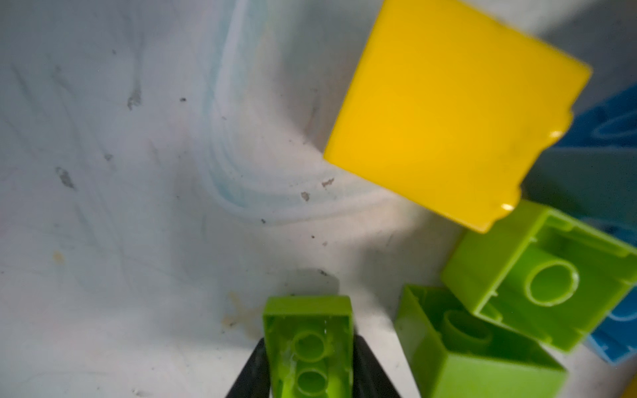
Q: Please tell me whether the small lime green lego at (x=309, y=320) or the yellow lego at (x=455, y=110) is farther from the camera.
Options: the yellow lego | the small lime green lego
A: the small lime green lego
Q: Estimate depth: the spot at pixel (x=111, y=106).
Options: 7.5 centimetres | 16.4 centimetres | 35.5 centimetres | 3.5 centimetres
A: 7.5 centimetres
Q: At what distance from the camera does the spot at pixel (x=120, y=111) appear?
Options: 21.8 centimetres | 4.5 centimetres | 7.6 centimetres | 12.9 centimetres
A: 7.6 centimetres
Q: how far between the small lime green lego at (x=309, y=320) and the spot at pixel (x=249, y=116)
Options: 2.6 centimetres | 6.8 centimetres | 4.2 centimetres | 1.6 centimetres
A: 6.8 centimetres
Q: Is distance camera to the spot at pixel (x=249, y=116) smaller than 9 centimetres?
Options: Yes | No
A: Yes
